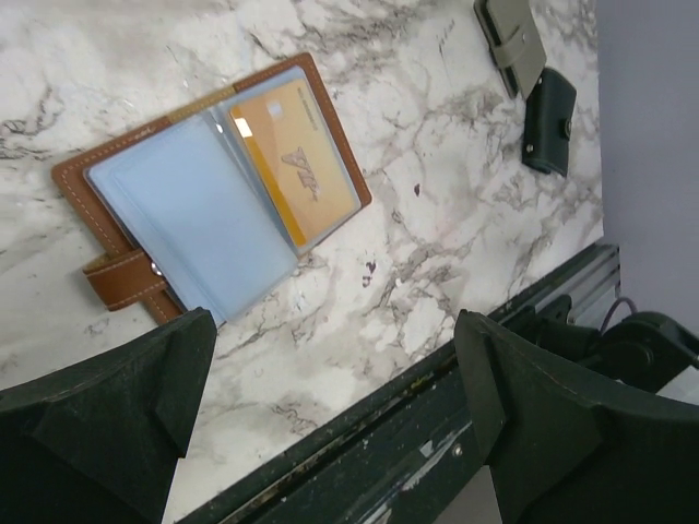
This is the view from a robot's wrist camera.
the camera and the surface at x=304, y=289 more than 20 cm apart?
Yes.
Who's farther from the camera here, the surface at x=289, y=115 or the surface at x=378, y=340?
The surface at x=378, y=340.
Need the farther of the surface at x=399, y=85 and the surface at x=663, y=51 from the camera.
The surface at x=663, y=51.
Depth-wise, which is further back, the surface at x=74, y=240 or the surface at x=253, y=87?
The surface at x=253, y=87.
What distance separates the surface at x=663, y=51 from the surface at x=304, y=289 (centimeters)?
63.9 cm.
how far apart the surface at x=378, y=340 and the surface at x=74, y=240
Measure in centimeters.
20.8 cm.
